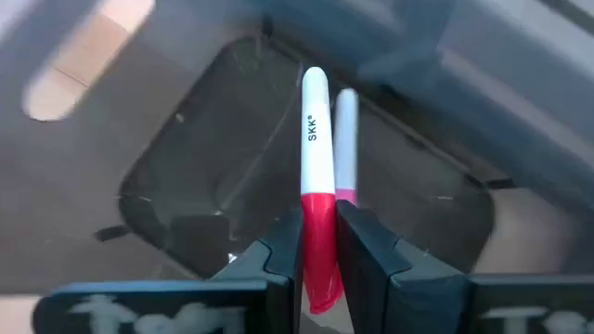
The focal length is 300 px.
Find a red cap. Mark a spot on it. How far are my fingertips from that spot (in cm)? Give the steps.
Where the fingertips would meet: pixel (324, 216), depth ≈ 10.9 cm
Red cap: pixel (320, 241), depth ≈ 10.0 cm
Ahead = object depth - fingertip depth = 10.0 - 10.9 = -0.9 cm
Right of the fingertips ≈ -0.2 cm
Down from the fingertips ≈ 0.7 cm
Total distance = sqrt(ahead^2 + right^2 + down^2) = sqrt((-0.9)^2 + (-0.2)^2 + 0.7^2) = 1.2 cm
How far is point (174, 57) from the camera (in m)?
0.16
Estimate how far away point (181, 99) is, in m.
0.16
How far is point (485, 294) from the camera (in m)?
0.04
